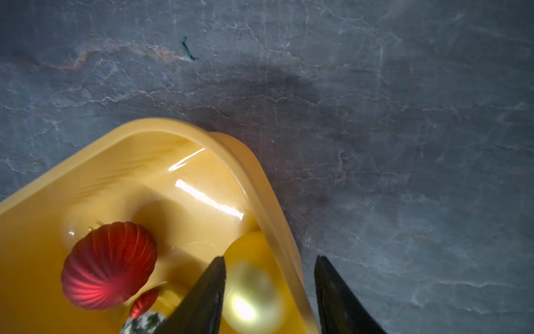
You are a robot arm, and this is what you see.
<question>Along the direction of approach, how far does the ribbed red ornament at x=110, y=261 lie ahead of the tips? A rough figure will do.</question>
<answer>24 mm or so.</answer>
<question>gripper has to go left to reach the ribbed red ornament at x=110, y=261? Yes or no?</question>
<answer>yes</answer>
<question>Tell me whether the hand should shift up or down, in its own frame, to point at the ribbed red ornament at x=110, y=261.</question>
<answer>The gripper should go down.</answer>
